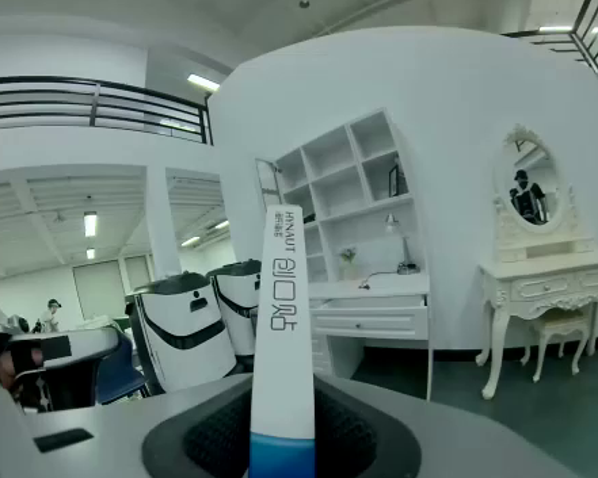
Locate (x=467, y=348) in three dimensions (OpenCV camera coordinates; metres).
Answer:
(1.289, 0.766, 1.165)

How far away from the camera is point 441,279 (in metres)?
1.292

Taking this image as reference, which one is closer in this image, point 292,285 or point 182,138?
point 292,285

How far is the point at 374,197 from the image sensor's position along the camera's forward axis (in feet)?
4.973

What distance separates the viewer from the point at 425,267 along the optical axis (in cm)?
129.0

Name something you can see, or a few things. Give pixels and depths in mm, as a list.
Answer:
- flat white-and-blue cardboard bandage box (282, 333): 92 mm

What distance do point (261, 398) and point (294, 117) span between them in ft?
7.233

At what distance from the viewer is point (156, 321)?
1080 mm

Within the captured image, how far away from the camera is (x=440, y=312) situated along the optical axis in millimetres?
1289

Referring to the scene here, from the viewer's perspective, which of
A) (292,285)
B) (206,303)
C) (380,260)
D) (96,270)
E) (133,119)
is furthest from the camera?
(96,270)

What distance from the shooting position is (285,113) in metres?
1.947

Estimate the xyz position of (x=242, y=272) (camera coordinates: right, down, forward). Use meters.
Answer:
(-0.504, 0.293, 1.742)

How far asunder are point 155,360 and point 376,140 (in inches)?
89.10

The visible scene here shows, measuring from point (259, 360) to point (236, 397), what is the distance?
2.0cm

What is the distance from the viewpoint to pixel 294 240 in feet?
0.412

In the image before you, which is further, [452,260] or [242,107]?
[242,107]

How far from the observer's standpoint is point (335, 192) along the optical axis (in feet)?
5.708

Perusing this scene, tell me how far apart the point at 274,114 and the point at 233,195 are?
1.071 m
